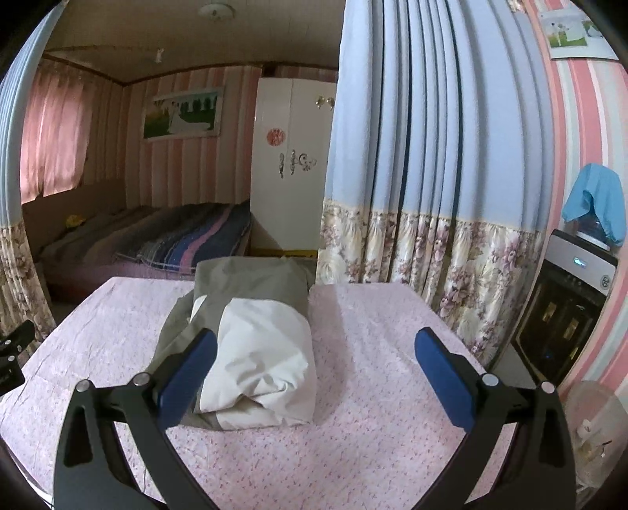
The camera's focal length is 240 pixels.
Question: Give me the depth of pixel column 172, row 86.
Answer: approximately 2.34 meters

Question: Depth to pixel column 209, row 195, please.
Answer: approximately 3.06 meters

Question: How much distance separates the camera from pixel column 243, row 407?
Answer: approximately 0.27 meters

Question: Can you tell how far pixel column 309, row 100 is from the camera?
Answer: approximately 2.31 meters

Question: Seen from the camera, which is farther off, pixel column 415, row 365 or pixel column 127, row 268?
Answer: pixel column 127, row 268

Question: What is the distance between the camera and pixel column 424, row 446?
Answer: approximately 0.23 meters

